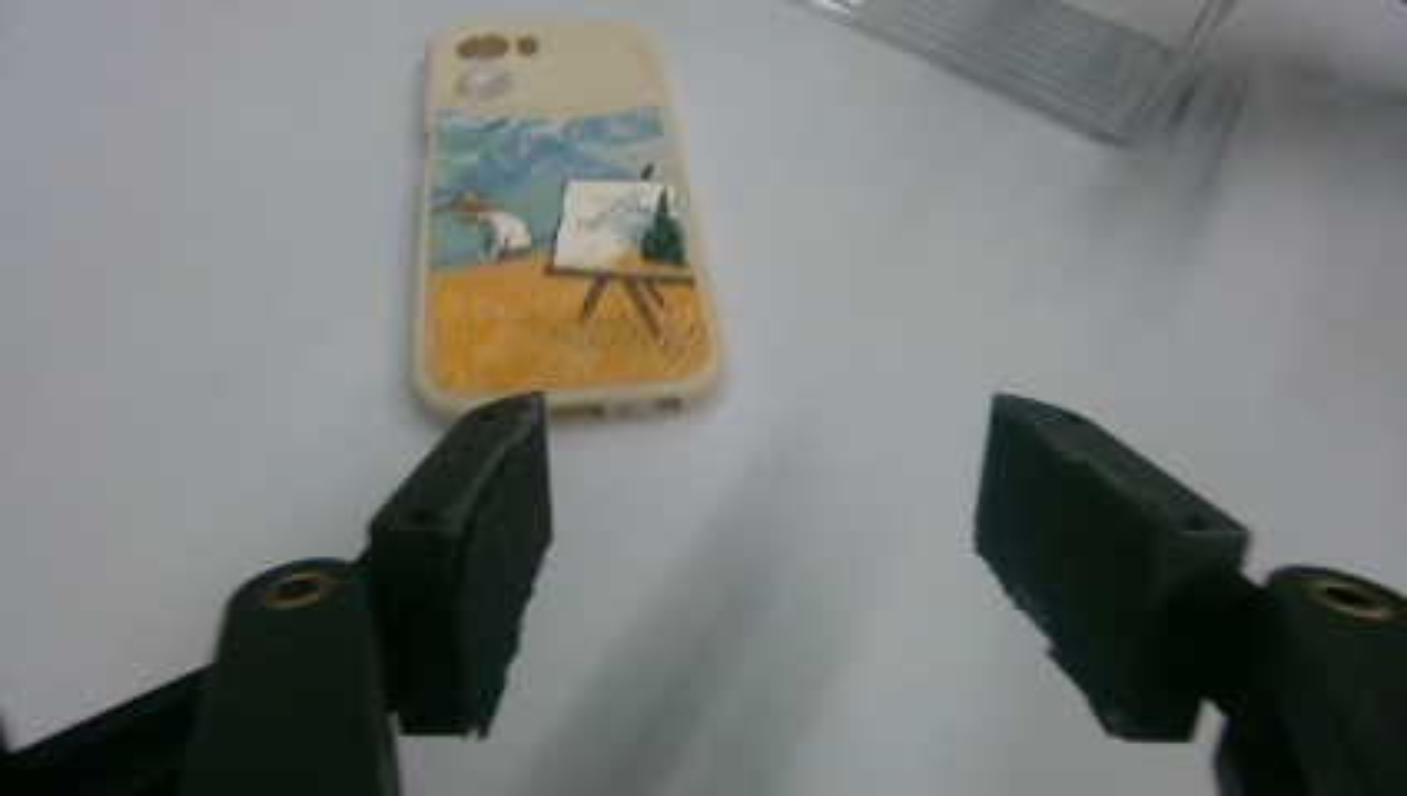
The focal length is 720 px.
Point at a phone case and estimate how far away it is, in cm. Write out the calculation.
Location: (565, 303)
Edges: (423, 219), (692, 215)
Span in pixels = √((692 − 423)² + (219 − 215)²) = 269 px
Physical span ≈ 8.1 cm
Distance = focal length × physical span / span in pixels = 720 × 8.1 / 269 = 21.7 cm
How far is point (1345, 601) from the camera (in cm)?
6.5
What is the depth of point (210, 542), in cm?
16.7
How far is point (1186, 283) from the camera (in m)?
0.25
